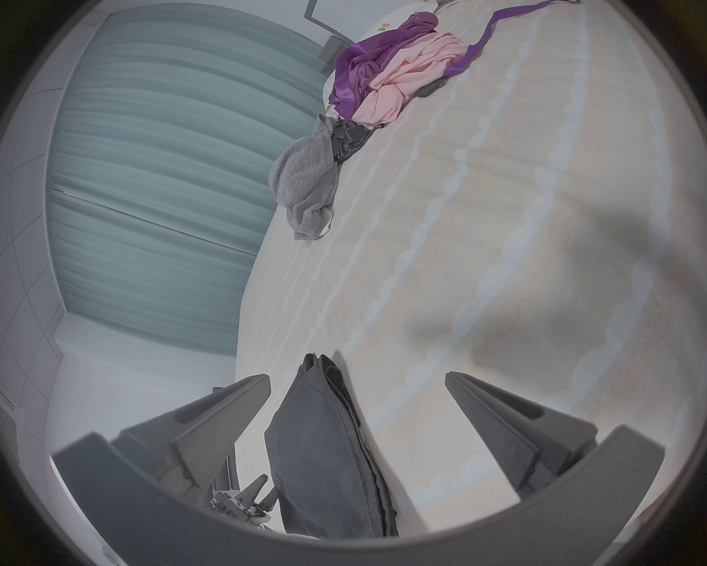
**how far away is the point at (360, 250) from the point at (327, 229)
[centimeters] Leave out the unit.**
12.3

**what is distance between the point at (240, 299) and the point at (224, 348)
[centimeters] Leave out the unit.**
91.3

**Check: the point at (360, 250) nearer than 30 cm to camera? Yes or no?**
Yes.

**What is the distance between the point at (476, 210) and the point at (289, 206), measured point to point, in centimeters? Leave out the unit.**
30.3

